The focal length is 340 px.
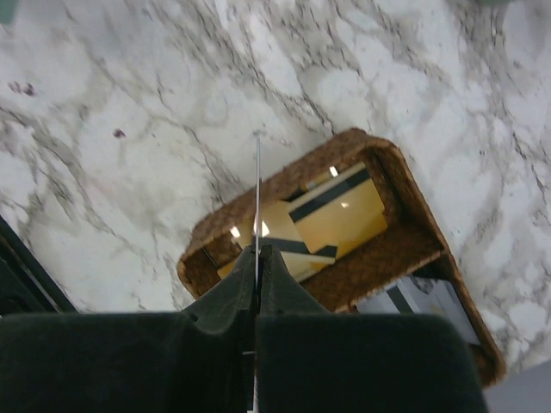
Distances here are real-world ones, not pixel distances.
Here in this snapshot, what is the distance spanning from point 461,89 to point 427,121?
4.0 centimetres

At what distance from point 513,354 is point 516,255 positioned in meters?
0.134

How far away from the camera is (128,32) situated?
0.275 meters

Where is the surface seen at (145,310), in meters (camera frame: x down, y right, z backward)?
(0.106, -0.139, -0.352)

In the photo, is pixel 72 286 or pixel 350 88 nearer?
pixel 350 88

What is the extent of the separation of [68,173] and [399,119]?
1.009 feet

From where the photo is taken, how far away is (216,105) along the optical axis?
0.296m

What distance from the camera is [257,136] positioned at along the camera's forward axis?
0.306m

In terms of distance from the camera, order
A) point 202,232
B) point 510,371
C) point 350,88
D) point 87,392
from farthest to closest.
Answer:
point 510,371 → point 350,88 → point 202,232 → point 87,392

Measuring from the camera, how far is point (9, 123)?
11.43 inches

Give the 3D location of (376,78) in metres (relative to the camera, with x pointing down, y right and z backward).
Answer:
(-0.116, 0.087, -0.298)

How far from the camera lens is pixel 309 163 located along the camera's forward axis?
0.275m

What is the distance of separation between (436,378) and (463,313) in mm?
347

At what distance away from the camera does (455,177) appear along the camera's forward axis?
0.330 meters

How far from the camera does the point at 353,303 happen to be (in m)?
0.272

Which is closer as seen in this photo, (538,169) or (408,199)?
(408,199)

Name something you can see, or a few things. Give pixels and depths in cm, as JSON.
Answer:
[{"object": "pale card", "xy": [417, 297], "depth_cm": 35.0}]

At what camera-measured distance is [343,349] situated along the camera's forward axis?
0.103 feet
